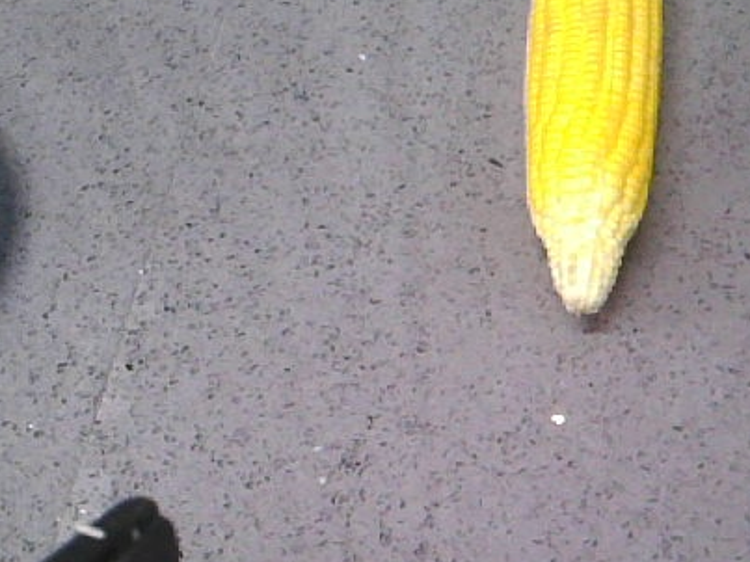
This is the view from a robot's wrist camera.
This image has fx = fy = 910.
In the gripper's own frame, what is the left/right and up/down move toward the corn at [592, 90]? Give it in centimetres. Jog 4.2 centimeters to the right and 3.0 centimeters up.
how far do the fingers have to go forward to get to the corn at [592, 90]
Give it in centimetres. 22.0 centimeters from the fingertips.
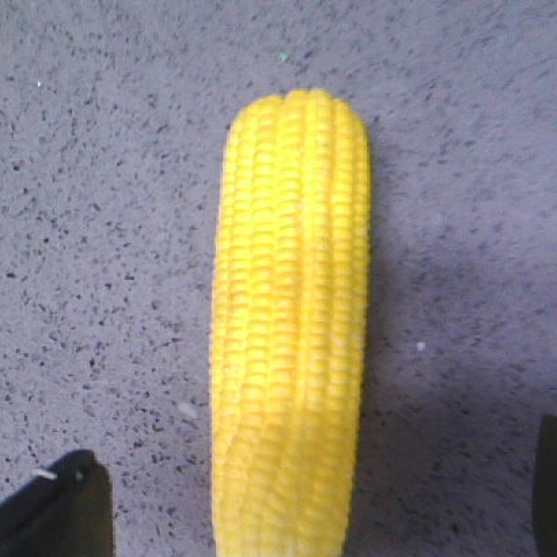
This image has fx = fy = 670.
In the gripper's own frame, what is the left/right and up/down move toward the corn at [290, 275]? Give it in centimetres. Jog 1.1 centimeters to the left and 1.1 centimeters up.
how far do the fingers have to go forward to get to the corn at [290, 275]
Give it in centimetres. 9.3 centimeters from the fingertips.
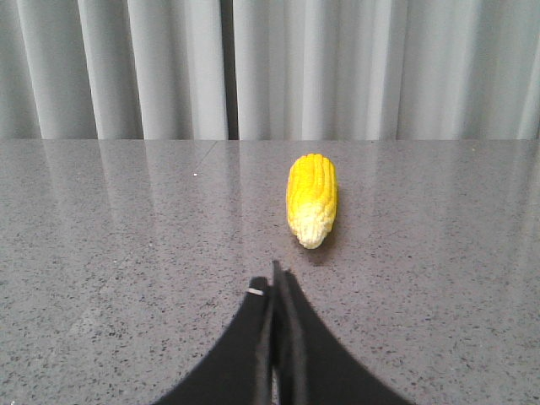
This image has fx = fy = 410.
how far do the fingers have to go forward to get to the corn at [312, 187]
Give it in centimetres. 25.5 centimeters from the fingertips.
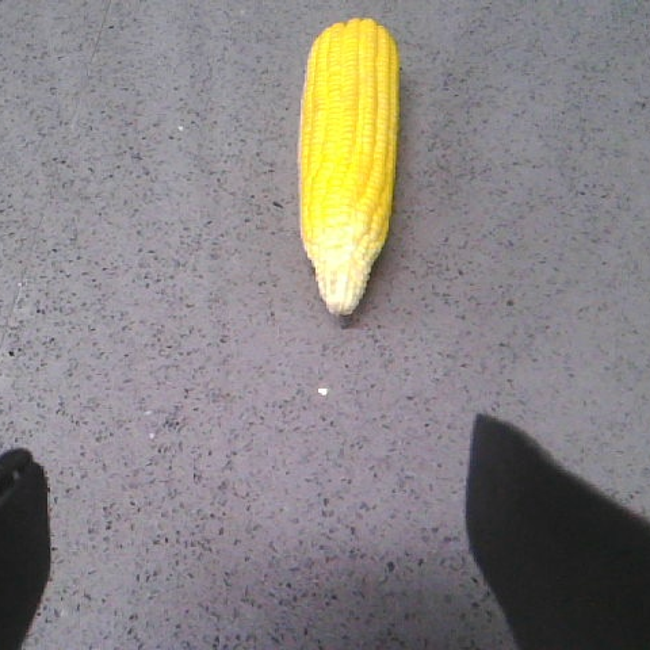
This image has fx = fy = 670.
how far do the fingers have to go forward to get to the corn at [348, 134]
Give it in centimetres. 22.9 centimeters from the fingertips.
